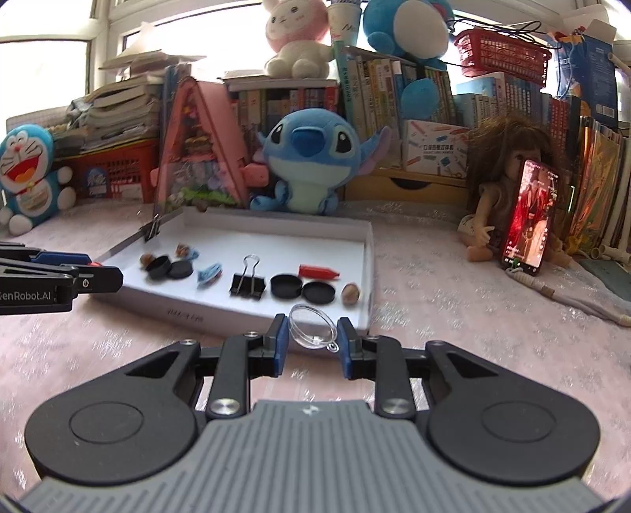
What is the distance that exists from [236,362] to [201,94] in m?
0.419

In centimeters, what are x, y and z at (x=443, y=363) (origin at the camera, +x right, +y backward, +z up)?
(3.7, -7.3, -3.2)

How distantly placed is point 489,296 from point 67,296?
0.389m

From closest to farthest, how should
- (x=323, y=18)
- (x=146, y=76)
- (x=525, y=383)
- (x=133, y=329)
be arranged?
(x=525, y=383), (x=133, y=329), (x=146, y=76), (x=323, y=18)

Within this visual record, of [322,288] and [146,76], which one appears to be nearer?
[322,288]

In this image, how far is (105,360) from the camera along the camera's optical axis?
0.194 meters

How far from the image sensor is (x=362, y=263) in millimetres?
363

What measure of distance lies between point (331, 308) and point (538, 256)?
0.330m

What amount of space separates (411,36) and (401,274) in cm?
46.3

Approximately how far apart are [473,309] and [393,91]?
1.414 ft

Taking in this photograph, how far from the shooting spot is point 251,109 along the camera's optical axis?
0.513 meters

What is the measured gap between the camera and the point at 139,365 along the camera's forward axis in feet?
0.226

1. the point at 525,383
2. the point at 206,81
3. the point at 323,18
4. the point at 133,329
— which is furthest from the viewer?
the point at 323,18

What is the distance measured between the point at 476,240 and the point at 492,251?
0.116 feet

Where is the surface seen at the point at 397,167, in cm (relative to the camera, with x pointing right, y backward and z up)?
(15.4, -50.3, 15.2)

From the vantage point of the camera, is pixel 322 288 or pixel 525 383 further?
pixel 322 288

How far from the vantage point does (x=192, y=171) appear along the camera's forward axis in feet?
1.470

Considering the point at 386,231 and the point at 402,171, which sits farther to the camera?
the point at 402,171

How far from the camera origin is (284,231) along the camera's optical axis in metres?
0.429

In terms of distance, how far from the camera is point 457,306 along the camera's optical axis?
0.942 feet

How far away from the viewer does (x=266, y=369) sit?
92 millimetres

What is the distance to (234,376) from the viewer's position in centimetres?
6.9

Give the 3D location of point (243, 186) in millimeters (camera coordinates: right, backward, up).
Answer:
(-111, -457, 105)
